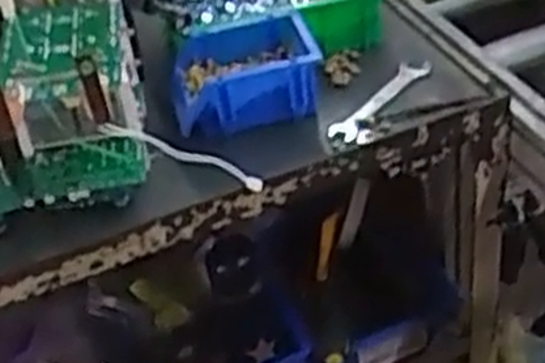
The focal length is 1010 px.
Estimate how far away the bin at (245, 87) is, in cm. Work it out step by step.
Edges: (171, 93), (322, 56)
Physical size: about 16.0 cm
Size in pixels = sqrt((322 - 171)^2 + (93 - 56)^2) = 155 px
Depth = focal length * physical size / size in pixels = 1010 * 16.0 / 155 = 104.3 cm
